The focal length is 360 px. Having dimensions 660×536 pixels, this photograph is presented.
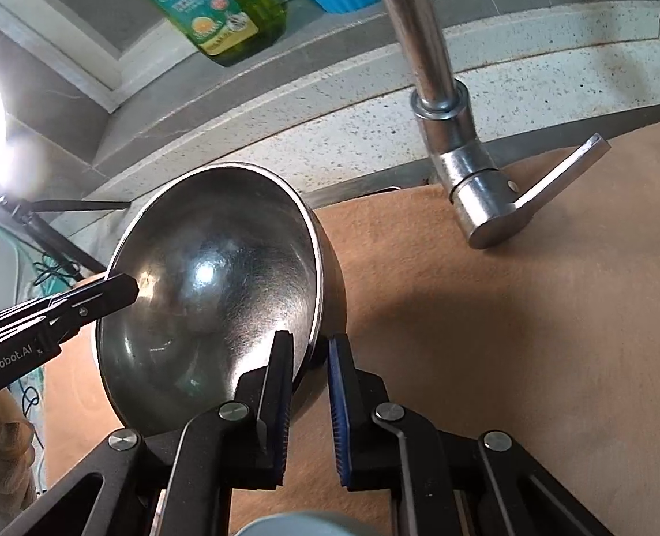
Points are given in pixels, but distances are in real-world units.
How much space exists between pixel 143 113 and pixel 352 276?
1.161ft

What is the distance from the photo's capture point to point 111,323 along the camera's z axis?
6.86 inches

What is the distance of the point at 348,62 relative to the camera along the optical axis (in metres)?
0.298

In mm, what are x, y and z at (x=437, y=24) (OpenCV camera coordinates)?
(51, -108, 128)

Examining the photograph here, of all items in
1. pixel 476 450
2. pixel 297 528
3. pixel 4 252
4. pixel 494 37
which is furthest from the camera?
pixel 4 252

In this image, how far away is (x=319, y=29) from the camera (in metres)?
0.280

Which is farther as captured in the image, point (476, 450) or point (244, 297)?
point (244, 297)

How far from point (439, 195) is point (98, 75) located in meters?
0.496

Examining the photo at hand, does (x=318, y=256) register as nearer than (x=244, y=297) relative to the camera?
Yes

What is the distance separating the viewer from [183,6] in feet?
0.774

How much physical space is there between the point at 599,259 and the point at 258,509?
0.277 meters

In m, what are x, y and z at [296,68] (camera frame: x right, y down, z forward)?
(-0.030, -0.194, 0.307)

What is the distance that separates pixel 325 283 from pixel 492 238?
0.119m

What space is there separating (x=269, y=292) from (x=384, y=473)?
0.124 meters

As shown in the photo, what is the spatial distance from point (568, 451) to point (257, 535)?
0.591ft

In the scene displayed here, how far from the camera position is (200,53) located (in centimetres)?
36.9

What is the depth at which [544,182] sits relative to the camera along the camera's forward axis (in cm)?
15.2

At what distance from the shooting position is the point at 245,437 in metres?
0.074

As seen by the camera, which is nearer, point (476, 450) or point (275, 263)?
point (476, 450)

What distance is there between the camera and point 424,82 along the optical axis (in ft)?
0.529

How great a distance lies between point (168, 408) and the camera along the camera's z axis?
0.164m

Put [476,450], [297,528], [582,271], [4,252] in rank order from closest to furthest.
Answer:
[476,450]
[297,528]
[582,271]
[4,252]

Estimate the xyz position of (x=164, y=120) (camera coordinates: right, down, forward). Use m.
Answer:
(-0.190, -0.169, 0.355)
